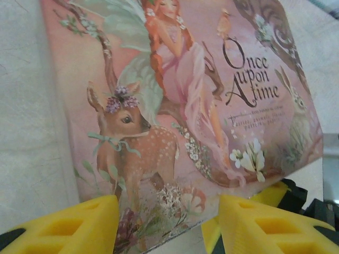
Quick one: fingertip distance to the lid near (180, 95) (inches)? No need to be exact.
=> The fingertips are 3in from the lid near (180, 95).
